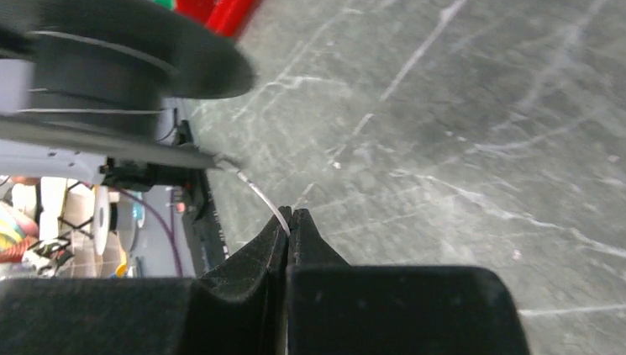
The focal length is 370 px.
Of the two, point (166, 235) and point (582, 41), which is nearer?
point (582, 41)

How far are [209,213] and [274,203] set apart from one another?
19.0cm

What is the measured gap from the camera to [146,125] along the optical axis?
8.75 inches

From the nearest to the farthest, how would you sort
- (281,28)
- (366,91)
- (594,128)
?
1. (594,128)
2. (366,91)
3. (281,28)

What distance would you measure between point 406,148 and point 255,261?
0.767 ft

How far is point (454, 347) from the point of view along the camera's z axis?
0.098ft

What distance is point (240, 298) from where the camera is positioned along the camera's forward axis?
42mm

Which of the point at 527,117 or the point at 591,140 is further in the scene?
the point at 527,117

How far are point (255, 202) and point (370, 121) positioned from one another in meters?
0.216

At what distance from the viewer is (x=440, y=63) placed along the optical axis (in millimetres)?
276

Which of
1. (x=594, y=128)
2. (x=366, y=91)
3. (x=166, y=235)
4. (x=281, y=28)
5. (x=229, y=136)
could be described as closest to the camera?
(x=594, y=128)

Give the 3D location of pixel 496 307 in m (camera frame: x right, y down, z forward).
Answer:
(0.016, 0.011, 0.032)

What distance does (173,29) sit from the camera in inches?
7.47

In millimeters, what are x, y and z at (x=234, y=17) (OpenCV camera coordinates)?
(-114, -230, 516)

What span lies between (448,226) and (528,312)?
7.1 cm

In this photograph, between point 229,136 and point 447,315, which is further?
point 229,136

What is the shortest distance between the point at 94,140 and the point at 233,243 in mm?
349

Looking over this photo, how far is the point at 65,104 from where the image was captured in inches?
7.79

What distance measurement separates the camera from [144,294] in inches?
1.27

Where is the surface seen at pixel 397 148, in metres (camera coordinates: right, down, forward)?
(0.071, -0.024, 0.305)

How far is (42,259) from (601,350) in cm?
301.0

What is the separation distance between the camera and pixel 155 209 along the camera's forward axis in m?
0.812

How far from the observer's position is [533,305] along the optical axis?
0.726 ft
